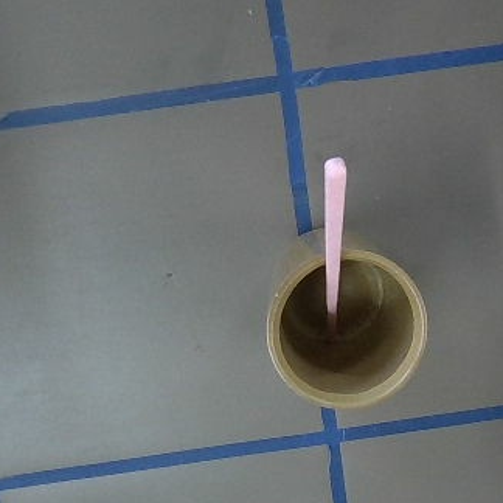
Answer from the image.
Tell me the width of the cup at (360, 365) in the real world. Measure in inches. I'd say 3.1 in.
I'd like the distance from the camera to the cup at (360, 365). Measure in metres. It's roughly 0.423 m from the lens.
